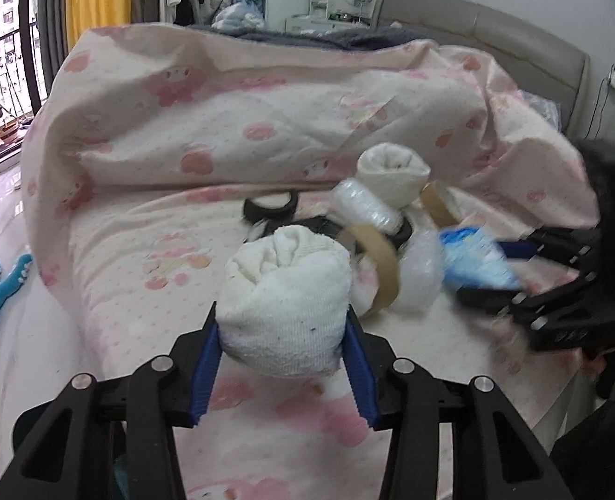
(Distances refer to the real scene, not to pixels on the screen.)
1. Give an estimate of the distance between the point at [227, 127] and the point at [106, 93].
12.7 centimeters
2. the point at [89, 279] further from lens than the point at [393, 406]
yes
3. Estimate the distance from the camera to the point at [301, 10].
187.2 centimeters
